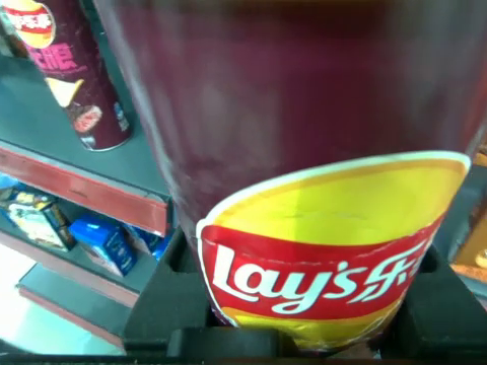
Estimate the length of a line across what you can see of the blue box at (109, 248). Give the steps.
Real span ≈ 15.5 cm
Edges: (84, 215), (128, 272)
Span in the image = √((128 − 84)² + (272 − 215)²) = 72 px
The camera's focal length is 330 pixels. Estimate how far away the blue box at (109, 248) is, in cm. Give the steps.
Distance = focal length × real span ÷ span in the image = 330 × 15.5 ÷ 72 = 71.0 cm
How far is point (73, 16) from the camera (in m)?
0.313
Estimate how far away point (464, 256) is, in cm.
26.0
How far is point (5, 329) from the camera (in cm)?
113.5
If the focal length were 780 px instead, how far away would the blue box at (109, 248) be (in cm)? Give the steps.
Distance = focal length × real span ÷ span in the image = 780 × 15.5 ÷ 72 = 167.9 cm
